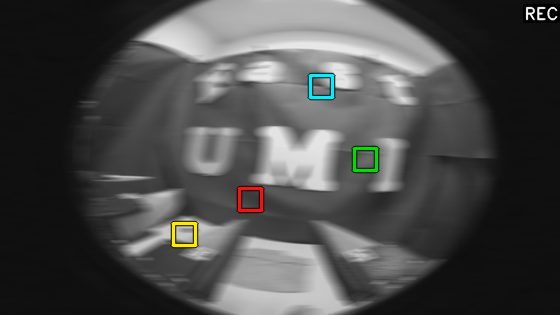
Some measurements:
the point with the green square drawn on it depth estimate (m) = 0.565
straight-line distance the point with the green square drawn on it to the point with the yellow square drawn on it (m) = 0.985
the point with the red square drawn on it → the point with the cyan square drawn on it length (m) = 0.766
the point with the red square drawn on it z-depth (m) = 0.641
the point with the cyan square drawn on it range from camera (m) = 0.640
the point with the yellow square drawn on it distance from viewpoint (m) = 0.489
